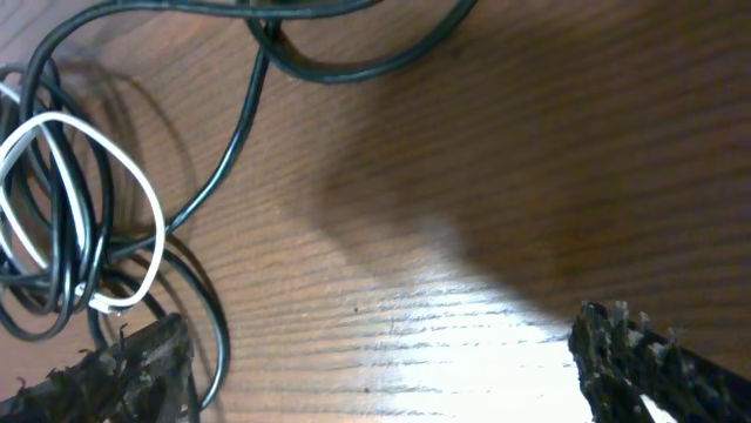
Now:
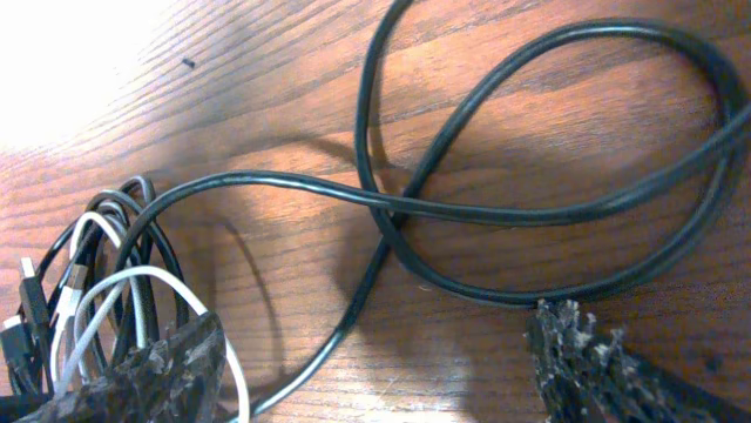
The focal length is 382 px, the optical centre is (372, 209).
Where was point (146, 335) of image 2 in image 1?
[69, 174]
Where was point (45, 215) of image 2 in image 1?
out of view
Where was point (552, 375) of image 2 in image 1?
on the gripper
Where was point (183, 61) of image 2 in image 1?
out of view
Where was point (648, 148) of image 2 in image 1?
out of view
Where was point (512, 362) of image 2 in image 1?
[345, 100]
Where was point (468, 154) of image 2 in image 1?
out of view
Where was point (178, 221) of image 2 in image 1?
[79, 86]
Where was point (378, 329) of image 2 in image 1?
[253, 113]
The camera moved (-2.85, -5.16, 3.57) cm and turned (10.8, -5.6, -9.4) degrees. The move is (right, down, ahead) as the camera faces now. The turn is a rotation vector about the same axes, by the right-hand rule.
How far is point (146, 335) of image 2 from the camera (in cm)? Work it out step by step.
In image 1: (69, 174)
Lens distortion: small
Corrected for the turn = (69, 174) rotated by (-10.8, 5.6, 9.4) degrees = (131, 203)
Shift in y = 203 − 335 = -132 px
Pixels from centre = 203 − 209 = -6 px
Depth = (focal length × move down − pixels from centre × move ahead) ÷ shift = (382 × (-5.16) − (-6) × 3.57) ÷ (-132) = (-1971.12 − (-21.42)) ÷ (-132) = -1949.7 ÷ (-132) = 14.8 cm
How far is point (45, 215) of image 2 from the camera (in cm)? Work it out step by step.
In image 1: out of view, so can't triangulate
Estimated depth ≈ 25.4 cm
